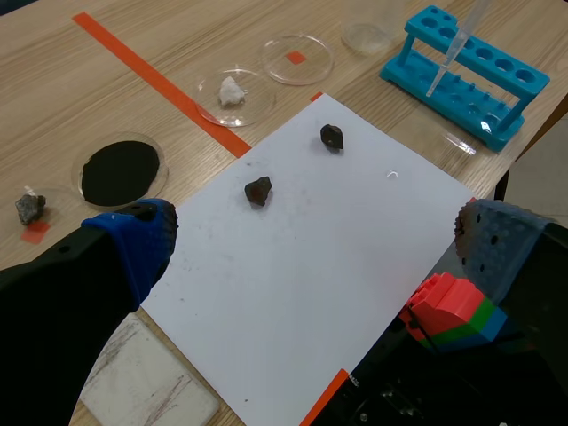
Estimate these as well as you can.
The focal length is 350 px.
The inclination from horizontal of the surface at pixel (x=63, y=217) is 1°.
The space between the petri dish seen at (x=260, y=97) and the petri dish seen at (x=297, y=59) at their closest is 1.1 cm.
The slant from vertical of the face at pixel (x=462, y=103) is 88°.
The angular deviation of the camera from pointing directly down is 29°.
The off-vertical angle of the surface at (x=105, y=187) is 89°.
